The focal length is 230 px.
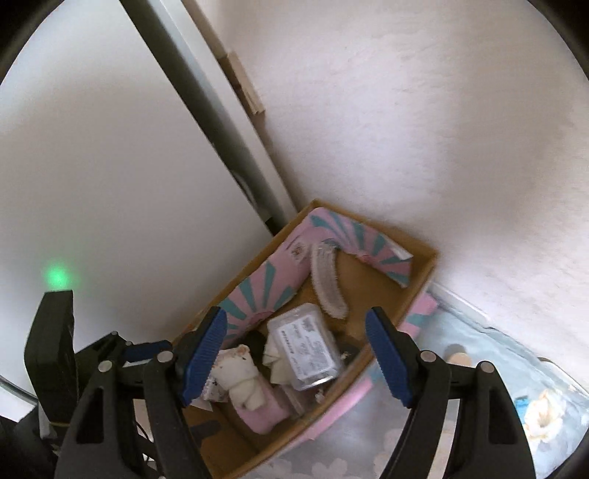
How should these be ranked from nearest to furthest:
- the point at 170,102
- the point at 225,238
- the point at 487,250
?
the point at 487,250 → the point at 170,102 → the point at 225,238

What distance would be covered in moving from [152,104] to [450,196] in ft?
0.98

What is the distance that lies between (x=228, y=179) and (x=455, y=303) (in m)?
0.30

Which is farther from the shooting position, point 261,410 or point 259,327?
point 259,327

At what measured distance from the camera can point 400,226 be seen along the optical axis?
20.6cm

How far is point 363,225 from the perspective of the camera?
0.754ft

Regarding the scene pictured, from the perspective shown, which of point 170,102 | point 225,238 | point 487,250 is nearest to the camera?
point 487,250

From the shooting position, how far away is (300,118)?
0.19 meters

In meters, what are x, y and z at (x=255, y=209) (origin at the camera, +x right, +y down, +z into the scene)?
(-0.054, -0.050, 0.300)

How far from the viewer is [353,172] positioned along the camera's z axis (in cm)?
20.1

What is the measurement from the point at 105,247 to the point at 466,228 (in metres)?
0.35

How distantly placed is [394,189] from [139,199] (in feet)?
0.85

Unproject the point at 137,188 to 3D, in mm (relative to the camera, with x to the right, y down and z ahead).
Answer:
(-174, -65, 199)

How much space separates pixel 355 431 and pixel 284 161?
33.5 centimetres

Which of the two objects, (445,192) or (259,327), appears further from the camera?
(259,327)

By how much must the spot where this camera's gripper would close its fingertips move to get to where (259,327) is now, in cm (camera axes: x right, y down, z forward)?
(-5.1, 7.4, 16.7)

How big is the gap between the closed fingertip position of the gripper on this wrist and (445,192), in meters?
0.14

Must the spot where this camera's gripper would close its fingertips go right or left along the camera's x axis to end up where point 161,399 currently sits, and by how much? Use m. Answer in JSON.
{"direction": "left", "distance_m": 0.041}

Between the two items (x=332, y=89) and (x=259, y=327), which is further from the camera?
(x=259, y=327)

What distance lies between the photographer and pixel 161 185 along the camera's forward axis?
0.22 m

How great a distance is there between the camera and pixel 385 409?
0.19 metres

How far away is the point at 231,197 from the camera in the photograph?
10.25 inches

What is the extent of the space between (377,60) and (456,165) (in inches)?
3.32

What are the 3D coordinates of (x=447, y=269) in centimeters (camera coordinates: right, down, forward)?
(15.3, 2.3, 19.1)

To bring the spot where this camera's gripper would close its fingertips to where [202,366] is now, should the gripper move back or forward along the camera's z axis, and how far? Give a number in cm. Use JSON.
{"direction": "back", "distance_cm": 5.6}

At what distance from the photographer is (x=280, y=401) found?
0.713ft

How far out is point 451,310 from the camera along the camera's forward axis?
218 millimetres
